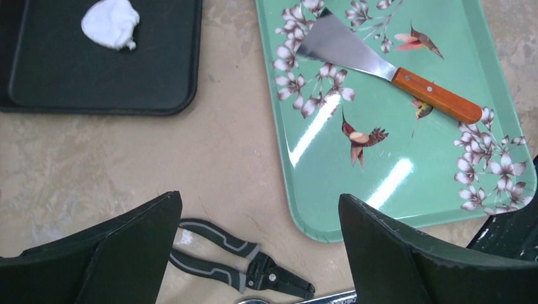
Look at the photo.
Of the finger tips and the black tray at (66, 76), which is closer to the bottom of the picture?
the finger tips
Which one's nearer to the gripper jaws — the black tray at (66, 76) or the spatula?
the spatula
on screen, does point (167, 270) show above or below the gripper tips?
below
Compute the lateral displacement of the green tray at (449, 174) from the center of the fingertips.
right by 22.9cm
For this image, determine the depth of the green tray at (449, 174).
33.8cm
